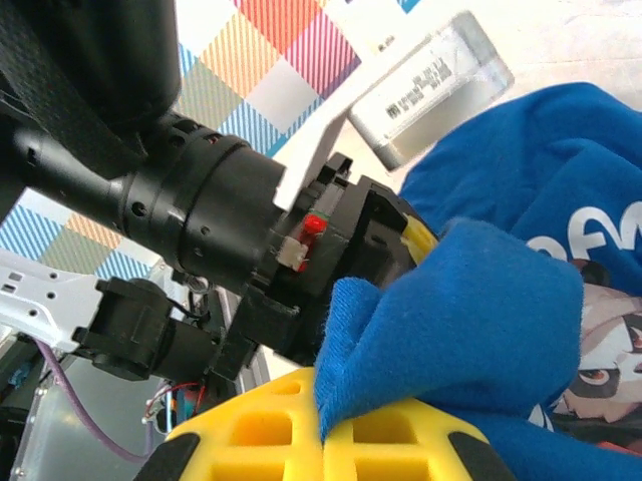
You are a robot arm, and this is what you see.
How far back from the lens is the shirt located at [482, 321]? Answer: Somewhere near 8.2 centimeters.
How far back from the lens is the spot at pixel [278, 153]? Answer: Somewhere near 60.7 centimeters.
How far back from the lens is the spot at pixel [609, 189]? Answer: Somewhere near 21.0 centimeters.
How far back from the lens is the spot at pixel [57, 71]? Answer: Somewhere near 9.9 centimeters.
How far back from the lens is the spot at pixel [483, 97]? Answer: Somewhere near 10.9 centimeters.
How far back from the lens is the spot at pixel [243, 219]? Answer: Somewhere near 13.9 centimeters.
